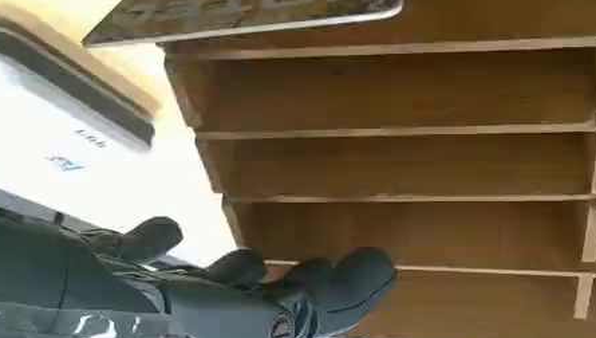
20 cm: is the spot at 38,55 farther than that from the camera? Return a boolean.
true

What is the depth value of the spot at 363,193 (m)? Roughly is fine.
0.16 m

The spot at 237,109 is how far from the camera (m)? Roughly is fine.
0.15 m

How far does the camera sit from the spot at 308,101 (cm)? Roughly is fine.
14 cm

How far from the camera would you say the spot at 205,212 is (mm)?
537 mm

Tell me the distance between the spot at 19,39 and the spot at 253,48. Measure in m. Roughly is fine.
0.22 m

